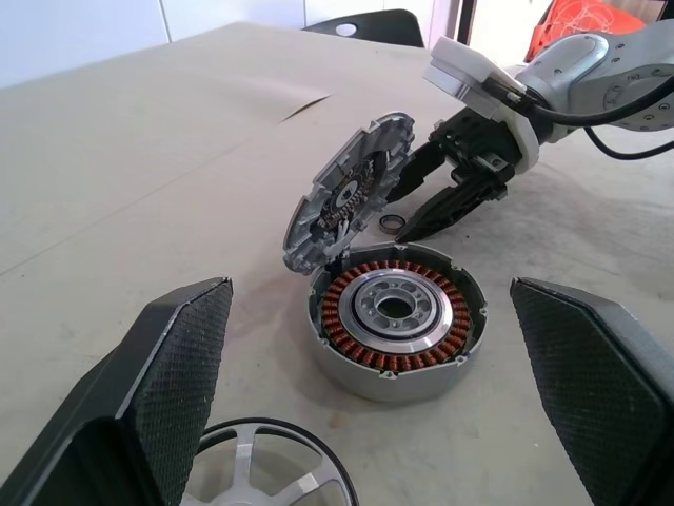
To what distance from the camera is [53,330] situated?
0.238 meters

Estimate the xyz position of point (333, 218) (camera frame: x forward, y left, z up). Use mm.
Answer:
(209, 2, 17)

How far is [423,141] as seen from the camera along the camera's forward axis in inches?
15.91

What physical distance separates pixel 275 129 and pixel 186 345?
38.9 centimetres

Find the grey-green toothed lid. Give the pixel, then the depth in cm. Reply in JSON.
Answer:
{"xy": [348, 195], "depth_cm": 20.6}

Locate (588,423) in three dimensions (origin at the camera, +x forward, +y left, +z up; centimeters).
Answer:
(7.2, -4.4, -3.0)

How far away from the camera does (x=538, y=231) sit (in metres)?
0.312

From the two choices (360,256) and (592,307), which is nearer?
(592,307)

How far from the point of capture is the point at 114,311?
0.248 m

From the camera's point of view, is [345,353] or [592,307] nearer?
[592,307]

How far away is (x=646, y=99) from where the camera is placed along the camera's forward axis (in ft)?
0.806

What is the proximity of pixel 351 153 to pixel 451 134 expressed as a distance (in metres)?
0.151

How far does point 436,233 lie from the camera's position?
0.304m

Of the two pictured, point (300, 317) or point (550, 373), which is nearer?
point (550, 373)

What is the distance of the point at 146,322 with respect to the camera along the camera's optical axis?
73 millimetres

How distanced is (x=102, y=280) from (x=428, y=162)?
24.4 cm

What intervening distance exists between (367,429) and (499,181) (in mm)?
182

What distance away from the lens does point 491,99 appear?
0.248 m
